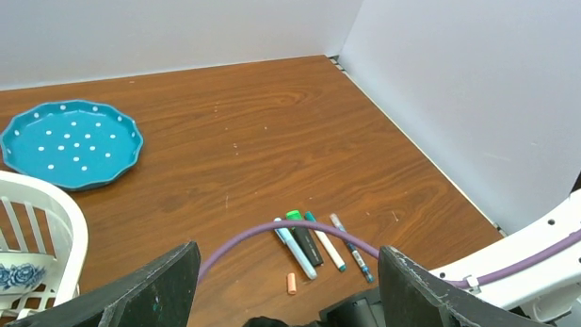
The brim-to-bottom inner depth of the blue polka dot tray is 1.5 centimeters.
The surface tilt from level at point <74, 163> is 1°.
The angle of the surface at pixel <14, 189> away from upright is 7°.
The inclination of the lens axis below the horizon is 44°.
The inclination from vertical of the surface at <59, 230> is 8°.
